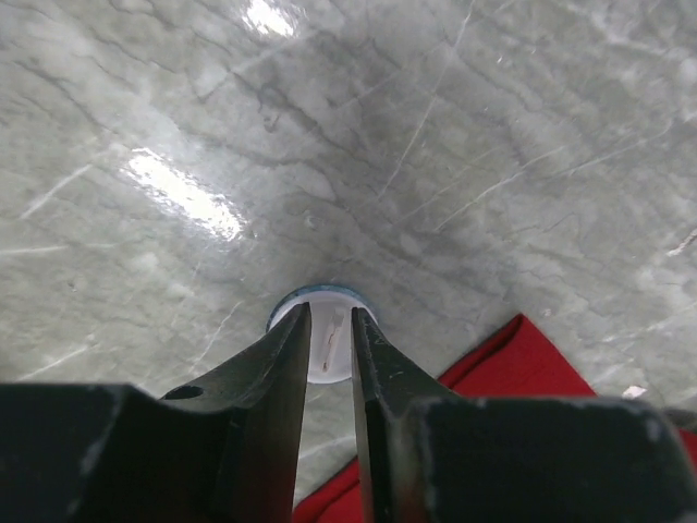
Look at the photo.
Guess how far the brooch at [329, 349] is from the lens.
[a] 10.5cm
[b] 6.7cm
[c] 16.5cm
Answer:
[c] 16.5cm
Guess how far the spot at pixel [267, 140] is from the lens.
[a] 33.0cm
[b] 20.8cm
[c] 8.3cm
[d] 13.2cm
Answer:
[d] 13.2cm
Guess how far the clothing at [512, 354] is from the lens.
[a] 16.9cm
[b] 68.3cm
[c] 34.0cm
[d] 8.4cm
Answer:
[a] 16.9cm
